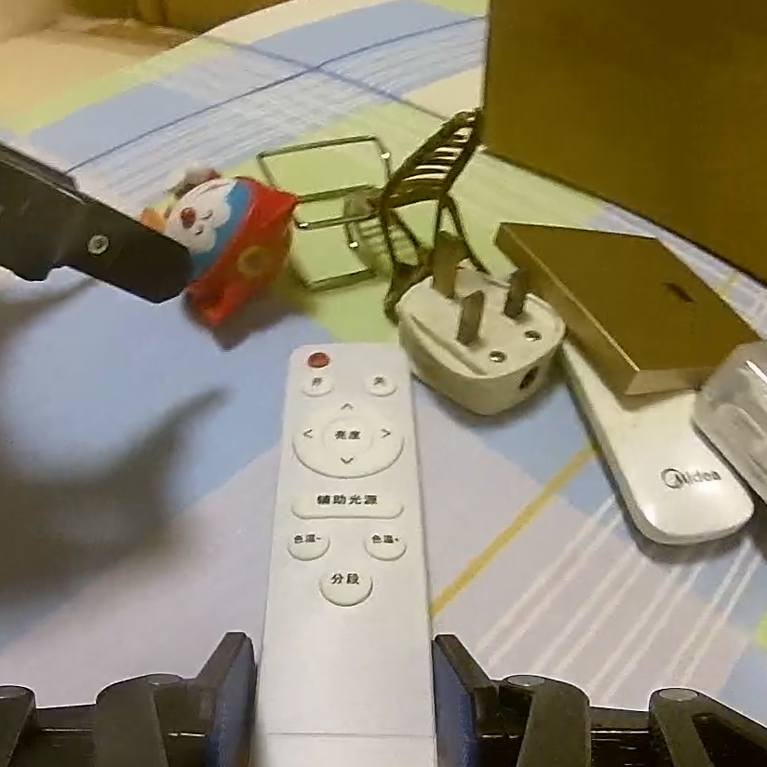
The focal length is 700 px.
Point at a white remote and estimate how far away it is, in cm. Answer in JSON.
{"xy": [343, 707], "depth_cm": 12.8}
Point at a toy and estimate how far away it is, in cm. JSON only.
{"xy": [230, 224], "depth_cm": 21.5}
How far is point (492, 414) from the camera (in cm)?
21.7
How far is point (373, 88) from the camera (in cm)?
37.0
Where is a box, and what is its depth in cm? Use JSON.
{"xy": [701, 77], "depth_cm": 21.5}
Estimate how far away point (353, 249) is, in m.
0.268
